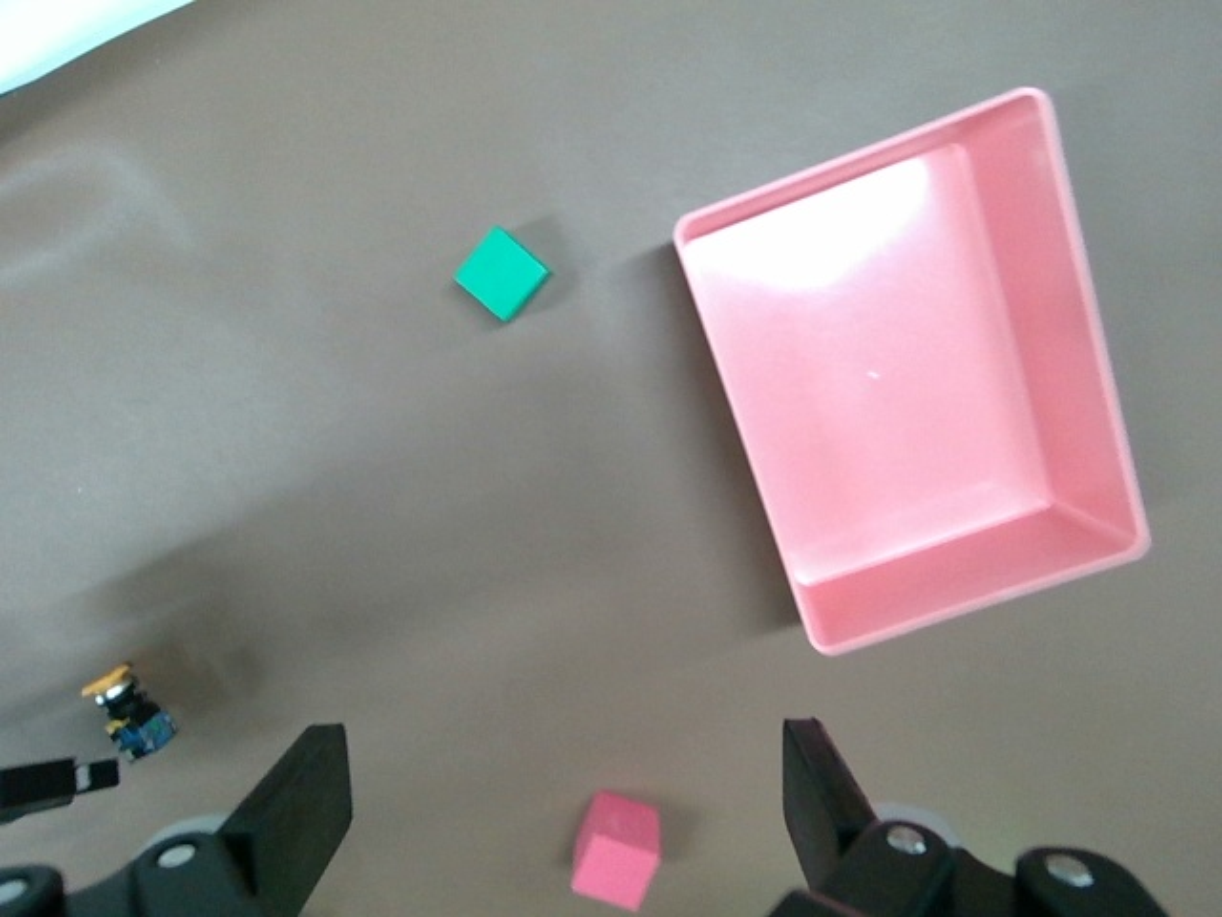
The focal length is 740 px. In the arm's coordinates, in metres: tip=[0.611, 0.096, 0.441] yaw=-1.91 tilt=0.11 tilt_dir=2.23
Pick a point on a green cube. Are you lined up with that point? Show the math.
Green cube: at (503, 276)
Where the gripper would land: (628, 421)
Offset right in the picture ≈ -0.087 m
Offset up in the picture ≈ 0.114 m
Picture right, in the arm's axes = (cos(yaw), sin(yaw)) = (cos(-1.91), sin(-1.91)) = (-0.333, -0.943)
Picture up, in the arm's axes = (-sin(yaw), cos(yaw)) = (0.943, -0.333)
Move = offset right × picture right + offset up × picture up = -0.087 × (-0.333, -0.943) + 0.114 × (0.943, -0.333) = (0.136, 0.044) m
New position = tip + move = (0.611, 0.096) + (0.136, 0.044) = (0.747, 0.140) m
Distance to move = √(0.136² + 0.044²) = 0.143 m
Lined up (within 0.02 m)? 0.143 ≥ 0.02, so no
